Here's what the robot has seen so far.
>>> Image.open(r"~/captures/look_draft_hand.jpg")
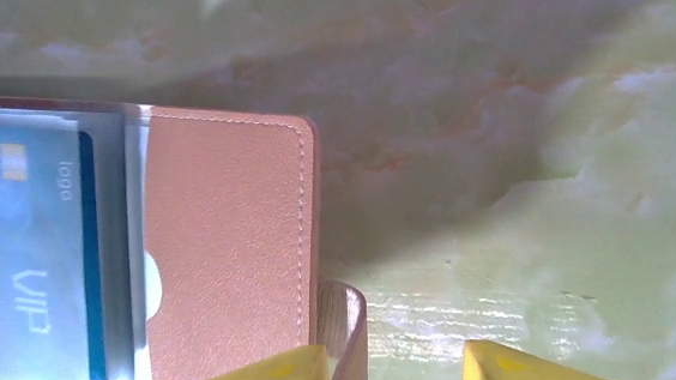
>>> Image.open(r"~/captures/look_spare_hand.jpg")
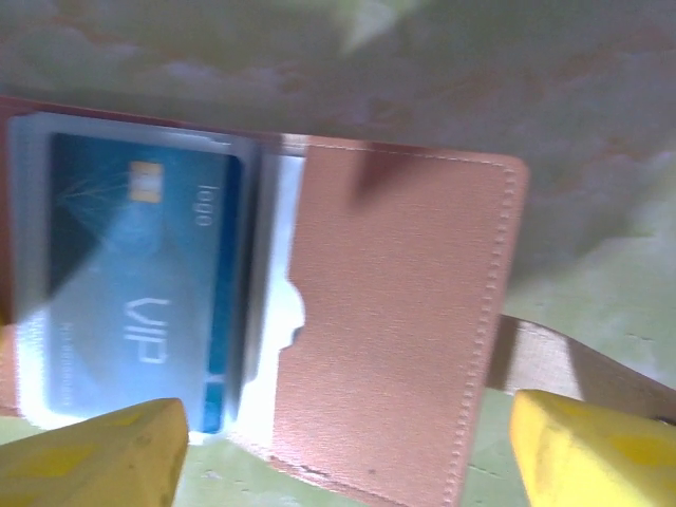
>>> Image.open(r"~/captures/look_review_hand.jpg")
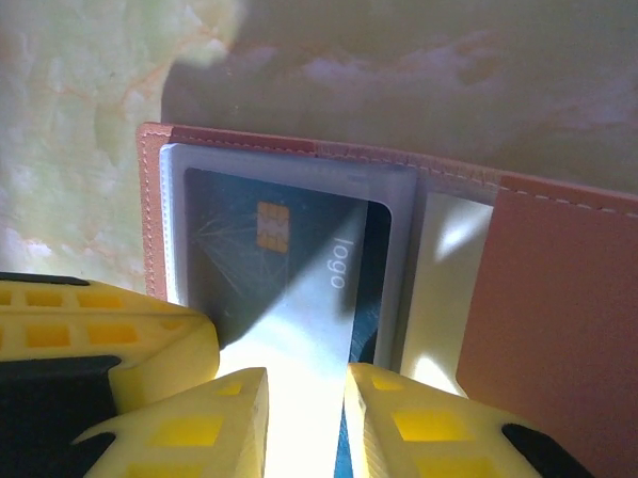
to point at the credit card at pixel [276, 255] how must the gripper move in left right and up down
left by 0.7 centimetres, up by 2.6 centimetres

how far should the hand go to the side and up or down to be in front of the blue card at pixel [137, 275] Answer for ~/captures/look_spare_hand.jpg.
left by 6.1 centimetres, up by 1.7 centimetres

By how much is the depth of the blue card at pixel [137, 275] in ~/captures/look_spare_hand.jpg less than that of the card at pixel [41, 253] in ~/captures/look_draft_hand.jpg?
2.2 centimetres

